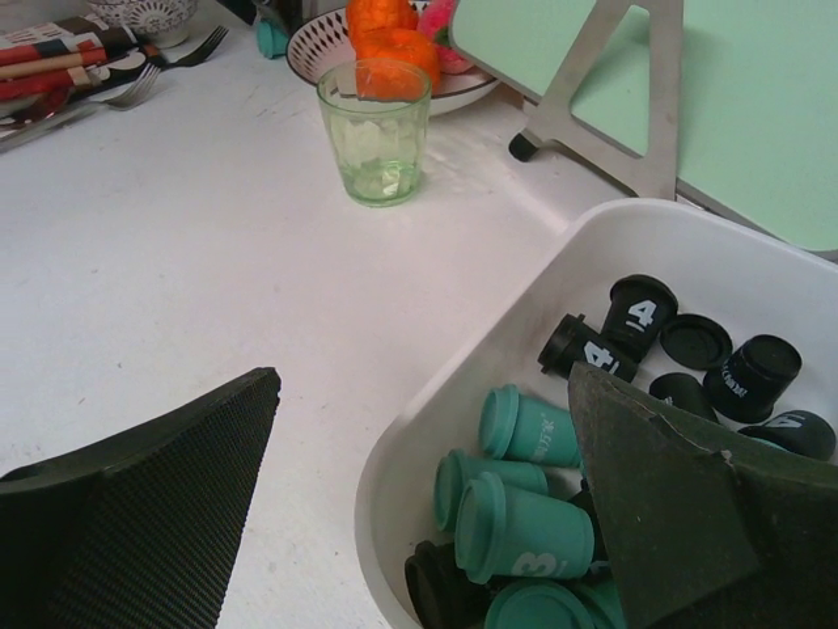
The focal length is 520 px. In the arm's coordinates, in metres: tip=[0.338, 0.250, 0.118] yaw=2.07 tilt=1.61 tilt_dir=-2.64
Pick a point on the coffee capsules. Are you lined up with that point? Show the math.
Coffee capsules: pixel (523, 523)
Spot straight below the gripper: (407, 463)
Offset right in the picture ≈ 0.038 m
Offset up in the picture ≈ -0.024 m
Picture right, in the arm's axes = (cos(yaw), sin(yaw)) = (cos(2.07), sin(2.07)) = (-0.479, 0.878)
Picture up, in the arm's axes = (-sin(yaw), cos(yaw)) = (-0.878, -0.479)
Move = offset right × picture right + offset up × picture up = 0.038 × (-0.479, 0.878) + (-0.024) × (-0.878, -0.479) = (0.003, 0.045) m
Target = tip + move = (0.338, 0.250) + (0.003, 0.045) = (0.341, 0.295) m
Distance to move = √(0.003² + 0.045²) = 0.045 m
Lined up (within 0.02 m)? 0.045 ≥ 0.02, so no
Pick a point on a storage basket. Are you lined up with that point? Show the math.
Storage basket: pixel (616, 249)
Spot straight below the gripper: (407, 463)
Offset right in the picture ≈ 0.111 m
Offset up in the picture ≈ 0.130 m
Picture right, in the arm's axes = (cos(yaw), sin(yaw)) = (cos(2.07), sin(2.07)) = (-0.479, 0.878)
Picture up, in the arm's axes = (-sin(yaw), cos(yaw)) = (-0.878, -0.479)
Move = offset right × picture right + offset up × picture up = 0.111 × (-0.479, 0.878) + 0.130 × (-0.878, -0.479) = (-0.167, 0.035) m
Target = tip + move = (0.338, 0.250) + (-0.167, 0.035) = (0.171, 0.285) m
Distance to move = √((-0.167)² + 0.035²) = 0.171 m
Lined up (within 0.02 m)? 0.171 ≥ 0.02, so no
